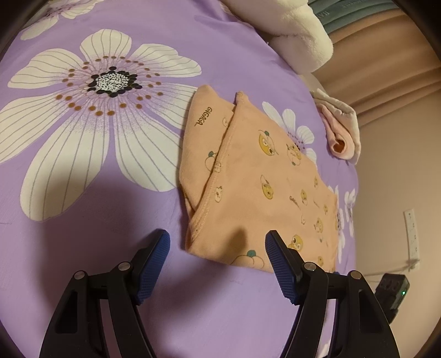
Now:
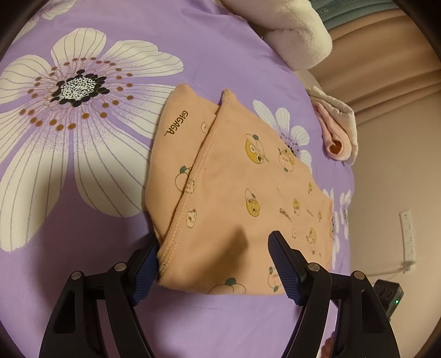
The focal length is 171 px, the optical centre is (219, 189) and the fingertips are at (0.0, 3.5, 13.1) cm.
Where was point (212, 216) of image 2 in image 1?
[235, 194]
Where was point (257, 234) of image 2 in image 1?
[272, 214]
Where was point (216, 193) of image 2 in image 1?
[238, 175]
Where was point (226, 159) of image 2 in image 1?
[245, 149]
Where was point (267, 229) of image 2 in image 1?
[280, 211]
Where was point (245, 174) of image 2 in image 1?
[260, 163]
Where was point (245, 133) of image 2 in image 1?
[258, 129]
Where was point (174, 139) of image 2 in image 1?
[203, 129]
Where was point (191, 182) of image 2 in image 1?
[218, 164]
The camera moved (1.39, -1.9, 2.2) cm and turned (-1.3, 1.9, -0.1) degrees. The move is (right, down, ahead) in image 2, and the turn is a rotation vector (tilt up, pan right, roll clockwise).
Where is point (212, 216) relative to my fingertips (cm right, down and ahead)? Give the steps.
In image 1: (235, 194)
Lens distortion: small
With the camera's turn undone = (235, 194) rotated by (1.3, -1.9, 0.1) degrees = (229, 190)
Shift in y = 190 - 216 = -26 px
Pixels from centre = 190 - 189 = 1 px
Depth = (focal length · move down - pixels from centre · move ahead) / shift = (171 · (-1.9) - 1 · 2.2) / (-26) = (-324.9 - 2.2) / (-26) = -327.1 / (-26) = 12.6 cm
Right of the camera = (x - centre x) · depth / focal length = (212 - 219) · 12.6 / 171 = -0.5 cm
Down from the camera = (y - centre y) · depth / focal length = (216 - 189) · 12.6 / 171 = 2.0 cm
Offset = (right, down, depth) - fingertips = (-0.5, 2.0, 12.6) - (0.0, 3.5, 13.1) = (-0.5, -1.5, -0.5) cm
If I closed now, would that point be between the fingertips? maybe
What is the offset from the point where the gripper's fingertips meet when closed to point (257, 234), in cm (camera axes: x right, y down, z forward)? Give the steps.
In image 1: (272, 214)
Lens distortion: small
With the camera's turn undone = (272, 214) rotated by (1.3, -1.9, 0.1) degrees = (266, 210)
Shift in y = 210 - 234 = -24 px
Pixels from centre = 210 - 189 = 21 px
Depth = (focal length · move down - pixels from centre · move ahead) / shift = (171 · (-1.9) - 21 · 2.2) / (-24) = (-324.9 - 46.2) / (-24) = -371.1 / (-24) = 15.5 cm
Right of the camera ≈ 3.5 cm
Down from the camera ≈ 4.3 cm
Offset = (right, down, depth) - fingertips = (3.5, 4.3, 15.5) - (0.0, 3.5, 13.1) = (3.5, 0.8, 2.4) cm
If I closed now, would that point be between the fingertips? no
